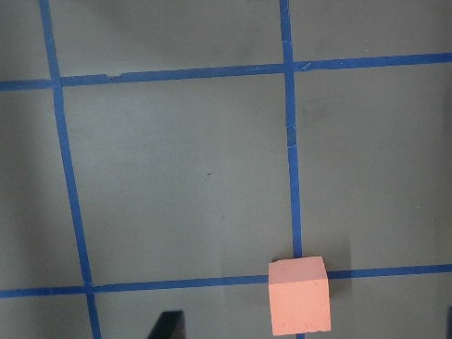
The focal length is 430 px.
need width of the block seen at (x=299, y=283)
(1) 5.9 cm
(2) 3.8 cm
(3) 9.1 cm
(1) 5.9 cm
